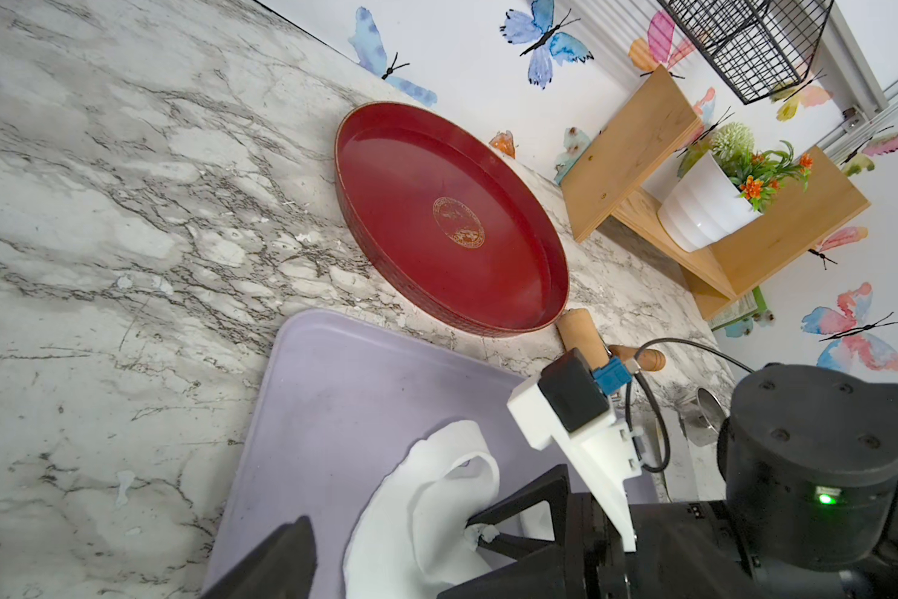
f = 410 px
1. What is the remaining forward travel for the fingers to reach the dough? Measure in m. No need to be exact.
0.10
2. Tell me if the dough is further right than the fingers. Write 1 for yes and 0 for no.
0
